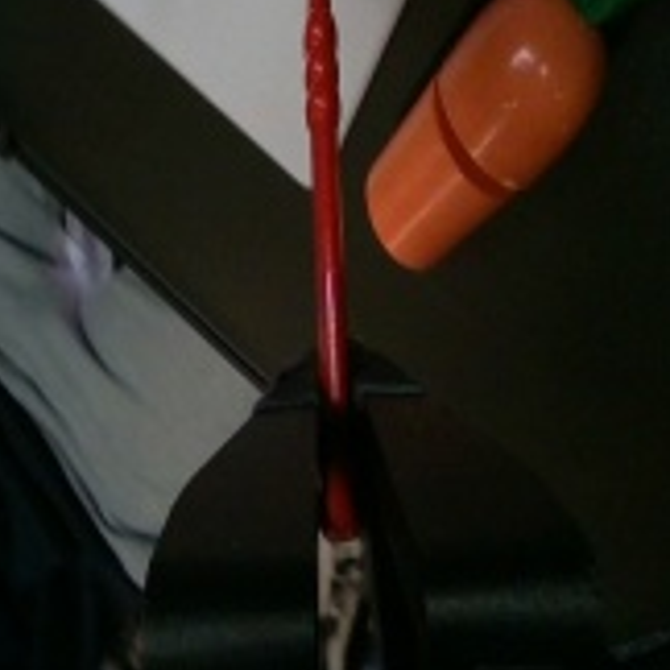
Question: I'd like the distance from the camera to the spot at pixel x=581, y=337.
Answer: It's 23.6 centimeters away.

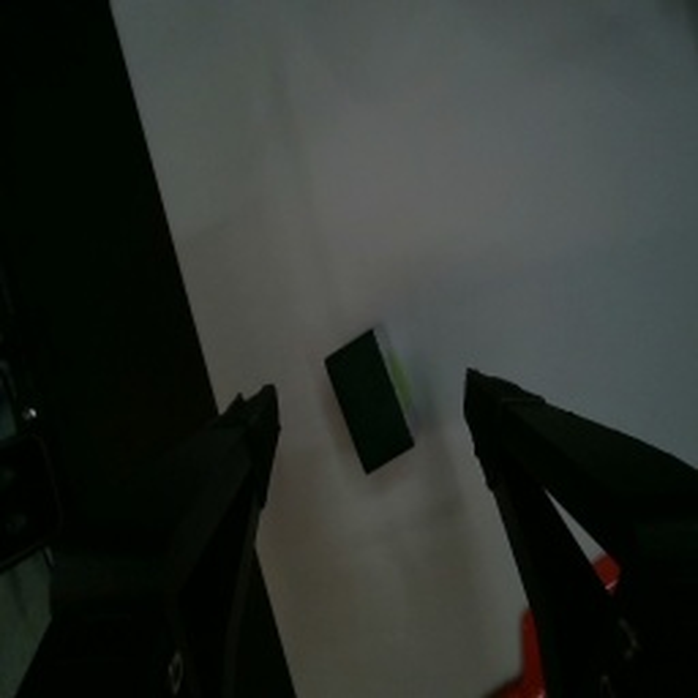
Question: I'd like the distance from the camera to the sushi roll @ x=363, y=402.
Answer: It's 17.5 centimeters away.

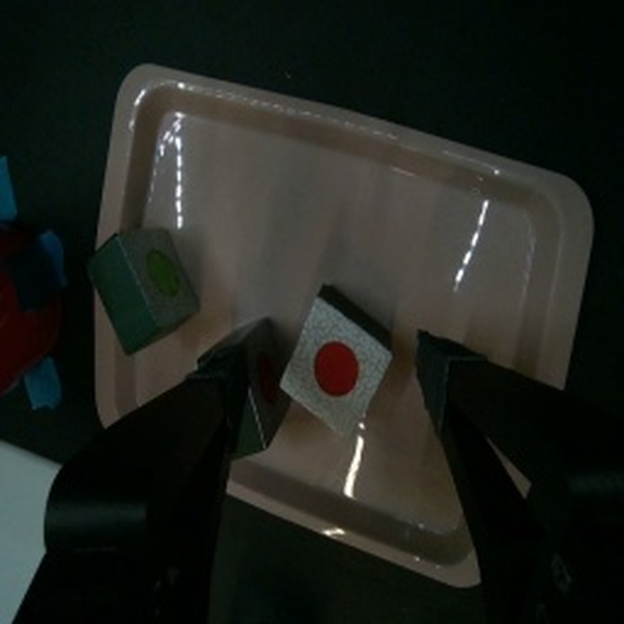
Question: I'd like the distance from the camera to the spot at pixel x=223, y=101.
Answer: It's 17.1 centimeters away.

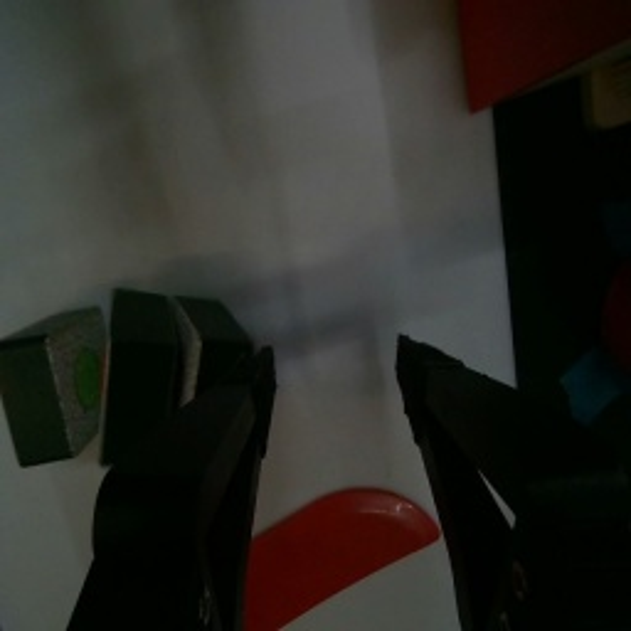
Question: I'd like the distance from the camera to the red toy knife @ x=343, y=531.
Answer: It's 18.7 centimeters away.

